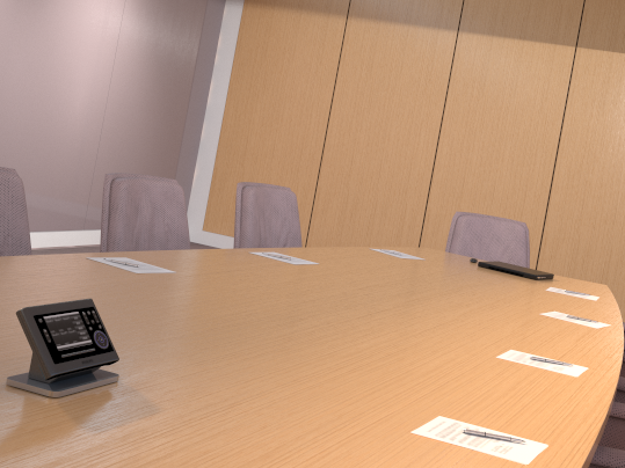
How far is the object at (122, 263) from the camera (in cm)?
325.0
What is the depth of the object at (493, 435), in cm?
199.6
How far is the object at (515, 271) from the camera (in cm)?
513.1
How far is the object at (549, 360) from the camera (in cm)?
288.9
